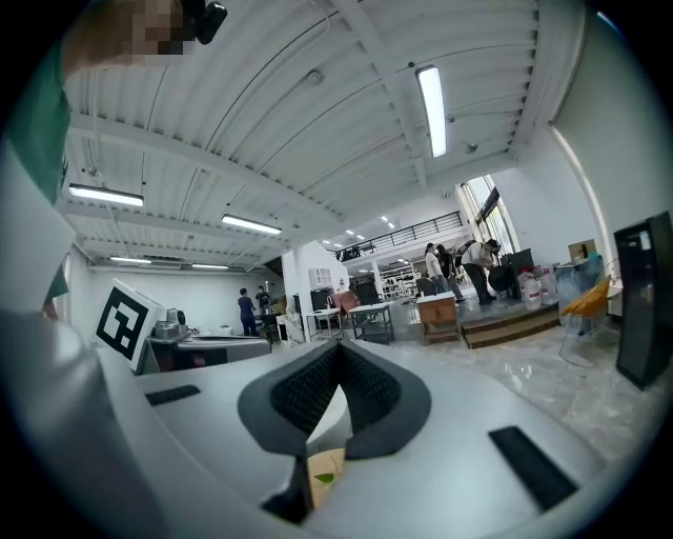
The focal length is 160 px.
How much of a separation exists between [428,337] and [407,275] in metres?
3.897

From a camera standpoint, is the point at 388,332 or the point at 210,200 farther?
the point at 388,332

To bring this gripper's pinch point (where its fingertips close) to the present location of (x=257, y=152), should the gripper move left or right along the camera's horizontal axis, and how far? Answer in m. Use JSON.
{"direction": "left", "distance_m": 1.023}

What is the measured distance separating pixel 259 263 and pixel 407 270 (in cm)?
583.5

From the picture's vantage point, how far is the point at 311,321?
163.11 inches

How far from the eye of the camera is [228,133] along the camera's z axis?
1.235 meters

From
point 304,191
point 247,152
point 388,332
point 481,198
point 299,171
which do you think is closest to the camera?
point 247,152

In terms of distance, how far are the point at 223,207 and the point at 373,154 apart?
2799mm

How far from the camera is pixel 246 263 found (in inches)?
222.43

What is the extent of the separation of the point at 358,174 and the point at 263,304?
5237 mm

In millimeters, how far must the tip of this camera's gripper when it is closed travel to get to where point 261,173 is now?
2598

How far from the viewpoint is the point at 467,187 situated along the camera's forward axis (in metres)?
4.984

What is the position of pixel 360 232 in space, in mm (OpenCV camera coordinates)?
(813, -1121, 5895)

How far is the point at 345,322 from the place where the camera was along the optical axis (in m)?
4.064

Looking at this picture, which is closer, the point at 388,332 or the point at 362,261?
the point at 388,332

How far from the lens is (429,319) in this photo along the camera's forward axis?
2371 mm

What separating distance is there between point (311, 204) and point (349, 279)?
443.8 centimetres

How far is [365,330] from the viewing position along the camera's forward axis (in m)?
3.394

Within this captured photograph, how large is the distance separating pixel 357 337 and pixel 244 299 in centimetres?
357.8

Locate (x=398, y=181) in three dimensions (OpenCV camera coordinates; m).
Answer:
(1.169, -1.580, 2.821)

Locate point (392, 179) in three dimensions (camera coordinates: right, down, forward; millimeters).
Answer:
(1032, -1570, 2739)

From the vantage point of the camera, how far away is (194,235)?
3.074 metres

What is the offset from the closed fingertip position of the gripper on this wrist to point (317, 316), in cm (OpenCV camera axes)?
(-55.7, 137.1, 385.8)

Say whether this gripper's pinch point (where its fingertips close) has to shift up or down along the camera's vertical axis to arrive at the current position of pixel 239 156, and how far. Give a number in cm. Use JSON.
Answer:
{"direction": "up", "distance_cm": 139.7}

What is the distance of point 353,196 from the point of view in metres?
3.153

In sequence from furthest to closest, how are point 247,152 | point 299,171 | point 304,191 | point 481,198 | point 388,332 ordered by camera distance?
point 481,198 → point 388,332 → point 304,191 → point 299,171 → point 247,152

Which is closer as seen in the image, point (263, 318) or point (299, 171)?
point (299, 171)
